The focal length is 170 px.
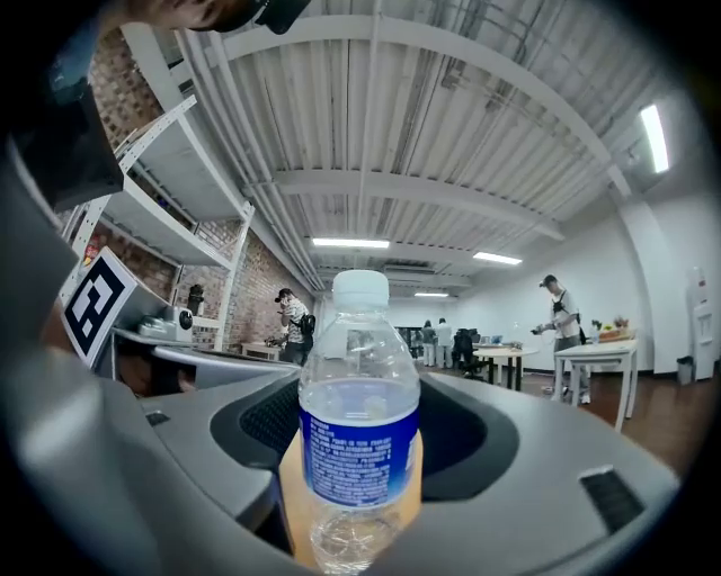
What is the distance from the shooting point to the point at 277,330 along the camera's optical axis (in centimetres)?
305.7

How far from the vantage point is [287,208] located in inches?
95.93

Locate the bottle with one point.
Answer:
(358, 428)

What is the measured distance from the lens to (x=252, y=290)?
7.333ft

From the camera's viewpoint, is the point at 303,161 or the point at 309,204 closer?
the point at 303,161

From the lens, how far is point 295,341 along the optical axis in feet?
6.478

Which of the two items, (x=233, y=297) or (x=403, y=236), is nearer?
(x=233, y=297)

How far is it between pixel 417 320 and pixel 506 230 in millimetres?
3222

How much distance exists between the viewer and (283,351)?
77.85 inches

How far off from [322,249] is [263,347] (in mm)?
2113

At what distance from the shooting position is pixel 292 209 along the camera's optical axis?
2.464 metres

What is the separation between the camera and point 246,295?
6.816 ft

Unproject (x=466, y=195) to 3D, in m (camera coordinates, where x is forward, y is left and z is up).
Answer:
(1.808, -1.370, 1.184)

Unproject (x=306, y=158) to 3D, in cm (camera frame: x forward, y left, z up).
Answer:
(161.6, 60.4, 148.0)

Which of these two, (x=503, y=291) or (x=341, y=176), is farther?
(x=503, y=291)

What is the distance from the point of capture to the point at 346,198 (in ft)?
7.356

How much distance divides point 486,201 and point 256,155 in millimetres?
2707

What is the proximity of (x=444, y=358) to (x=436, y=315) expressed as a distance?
1262mm
